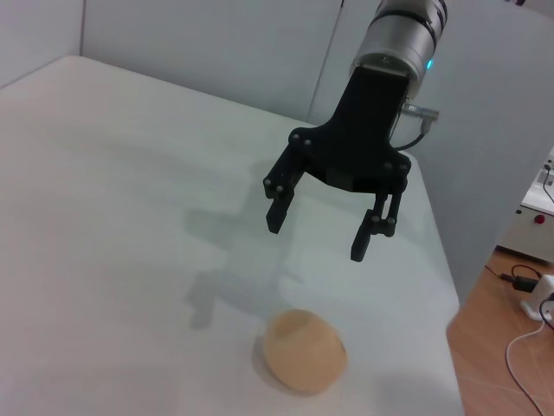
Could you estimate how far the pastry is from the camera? 0.385 meters
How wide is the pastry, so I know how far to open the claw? 0.063 meters
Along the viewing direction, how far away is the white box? 1.877 meters
